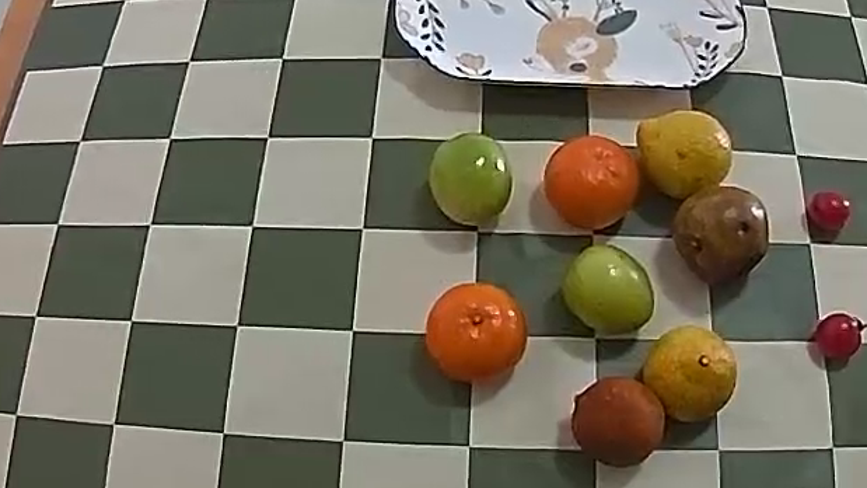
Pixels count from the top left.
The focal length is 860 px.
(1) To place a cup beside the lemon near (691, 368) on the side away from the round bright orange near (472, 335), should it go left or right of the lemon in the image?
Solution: right
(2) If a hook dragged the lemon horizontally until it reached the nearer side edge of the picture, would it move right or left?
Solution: right
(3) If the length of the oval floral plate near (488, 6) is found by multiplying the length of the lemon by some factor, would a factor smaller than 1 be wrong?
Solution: yes
